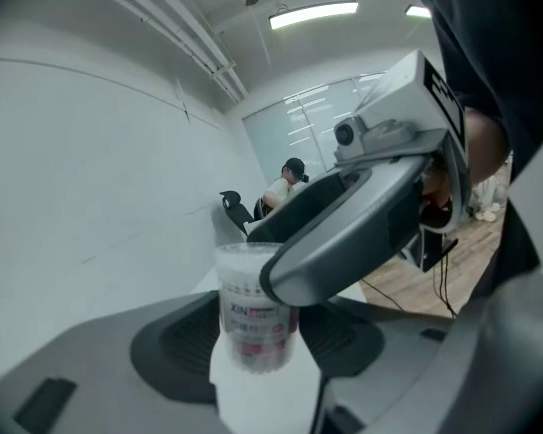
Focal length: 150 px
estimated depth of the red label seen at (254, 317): 2.7 in.
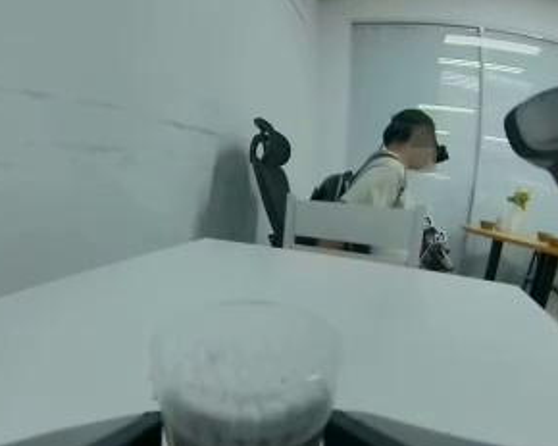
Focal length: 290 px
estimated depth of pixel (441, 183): 90.3 in.
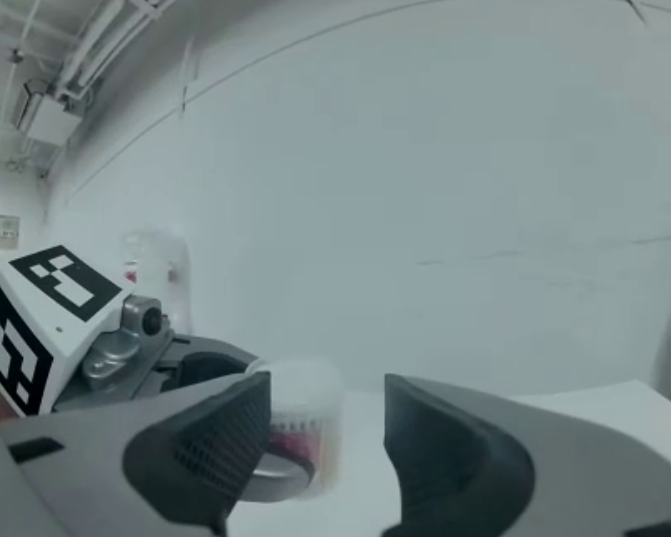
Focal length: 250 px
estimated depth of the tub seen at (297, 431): 4.6 in.
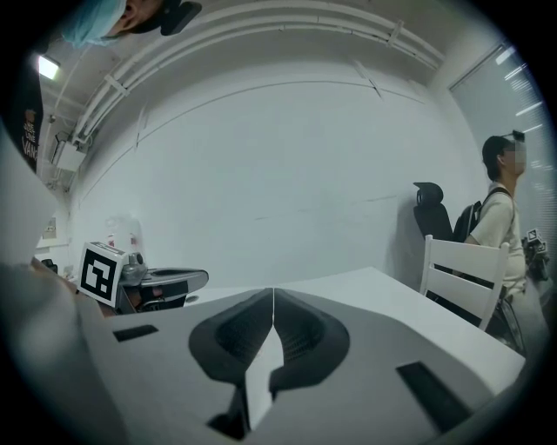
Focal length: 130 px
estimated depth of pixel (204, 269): 32.1 in.
